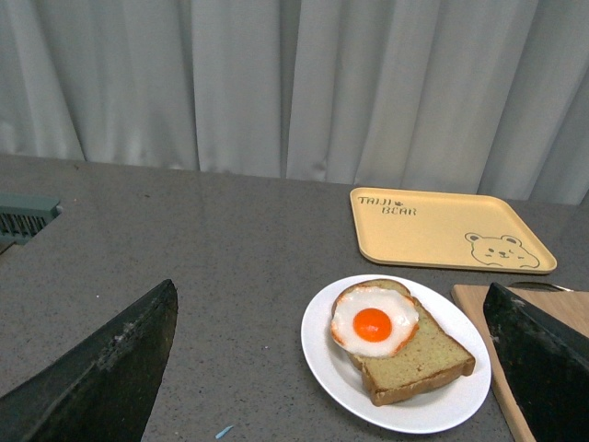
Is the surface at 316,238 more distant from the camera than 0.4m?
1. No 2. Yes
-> 2
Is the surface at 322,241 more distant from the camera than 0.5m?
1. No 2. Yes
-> 2
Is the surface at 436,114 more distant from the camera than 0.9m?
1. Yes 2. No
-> 2
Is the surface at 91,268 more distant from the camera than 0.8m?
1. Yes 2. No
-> 2
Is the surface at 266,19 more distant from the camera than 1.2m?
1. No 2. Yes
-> 1
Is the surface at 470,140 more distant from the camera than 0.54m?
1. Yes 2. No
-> 1
